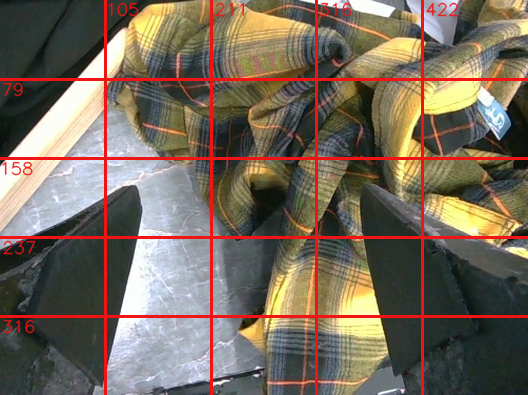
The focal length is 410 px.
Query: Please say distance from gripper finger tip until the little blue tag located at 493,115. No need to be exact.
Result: Around 20 cm
